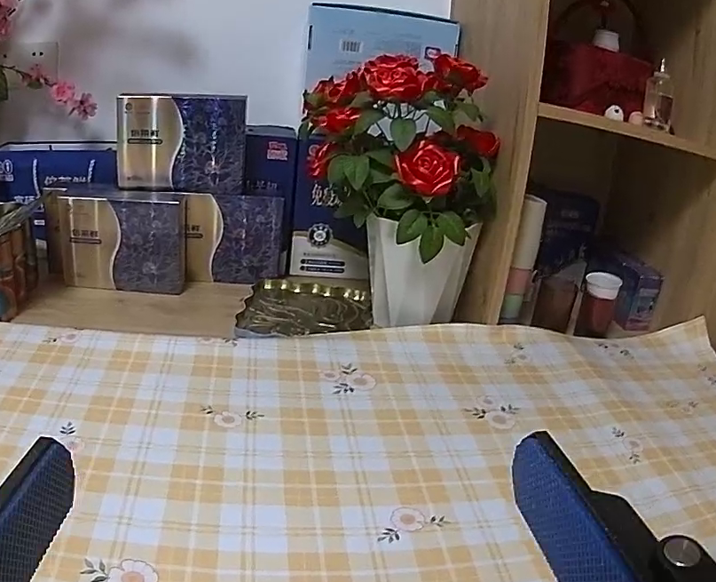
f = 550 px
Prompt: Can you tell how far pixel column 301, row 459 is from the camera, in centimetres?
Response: about 51.8 centimetres

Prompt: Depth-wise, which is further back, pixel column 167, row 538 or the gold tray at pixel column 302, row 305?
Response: the gold tray at pixel column 302, row 305

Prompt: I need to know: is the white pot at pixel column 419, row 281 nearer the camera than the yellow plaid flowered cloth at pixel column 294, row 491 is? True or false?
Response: false

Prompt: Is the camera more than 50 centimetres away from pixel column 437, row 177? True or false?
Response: true

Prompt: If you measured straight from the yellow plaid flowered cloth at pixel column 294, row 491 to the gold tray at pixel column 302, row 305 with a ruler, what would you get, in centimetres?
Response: about 47.0 centimetres

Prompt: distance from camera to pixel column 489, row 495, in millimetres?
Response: about 503 millimetres

